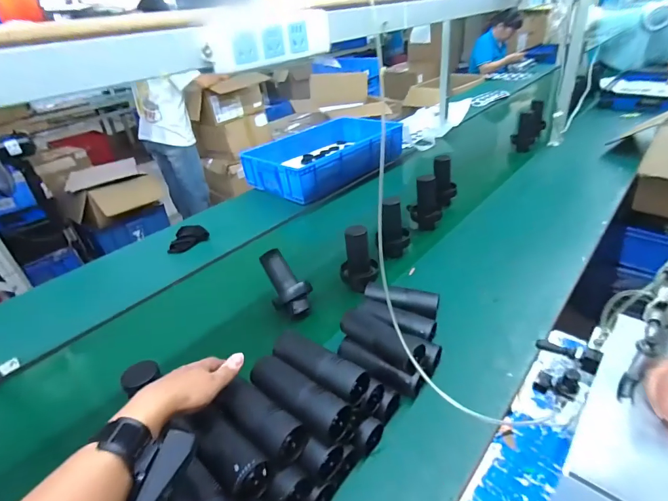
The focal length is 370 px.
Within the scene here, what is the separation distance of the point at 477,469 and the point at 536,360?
25.7cm

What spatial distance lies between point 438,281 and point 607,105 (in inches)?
76.91

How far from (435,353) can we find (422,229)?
575 mm

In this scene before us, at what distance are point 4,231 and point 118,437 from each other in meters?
2.292

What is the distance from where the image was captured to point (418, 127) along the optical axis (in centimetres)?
205.8

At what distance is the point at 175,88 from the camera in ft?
7.425

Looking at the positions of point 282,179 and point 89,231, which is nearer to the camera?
point 282,179

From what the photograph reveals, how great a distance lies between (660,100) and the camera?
1.921m

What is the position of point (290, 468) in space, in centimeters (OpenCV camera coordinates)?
(-5.7, 28.4, 47.8)

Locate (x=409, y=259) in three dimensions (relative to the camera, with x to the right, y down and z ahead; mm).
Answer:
(212, 25, 1035)

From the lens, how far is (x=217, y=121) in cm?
240.4

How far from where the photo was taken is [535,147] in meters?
1.727

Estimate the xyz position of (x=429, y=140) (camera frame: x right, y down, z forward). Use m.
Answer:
(0.466, -0.535, 1.790)

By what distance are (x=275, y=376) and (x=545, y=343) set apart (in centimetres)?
44.2

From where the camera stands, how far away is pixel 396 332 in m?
0.619

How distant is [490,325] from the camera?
2.678 feet

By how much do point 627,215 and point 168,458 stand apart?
1810mm

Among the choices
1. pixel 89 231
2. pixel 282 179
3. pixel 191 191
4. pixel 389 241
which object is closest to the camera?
pixel 389 241

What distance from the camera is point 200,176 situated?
2.557 m

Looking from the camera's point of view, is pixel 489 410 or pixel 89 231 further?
pixel 89 231

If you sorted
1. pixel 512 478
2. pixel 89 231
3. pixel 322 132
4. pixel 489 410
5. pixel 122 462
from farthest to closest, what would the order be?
1. pixel 89 231
2. pixel 322 132
3. pixel 489 410
4. pixel 512 478
5. pixel 122 462

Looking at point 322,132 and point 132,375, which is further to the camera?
point 322,132

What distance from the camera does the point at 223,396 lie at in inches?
20.29
